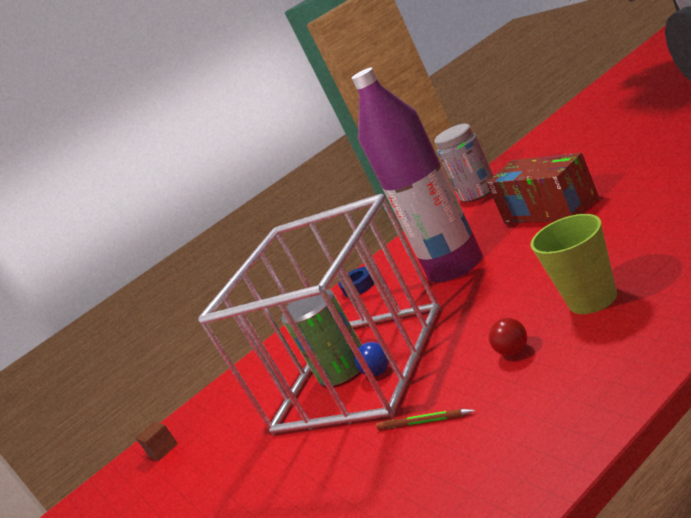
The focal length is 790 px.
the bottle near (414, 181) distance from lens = 106.8 cm
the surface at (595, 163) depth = 124.1 cm
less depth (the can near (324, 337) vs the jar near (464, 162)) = the can
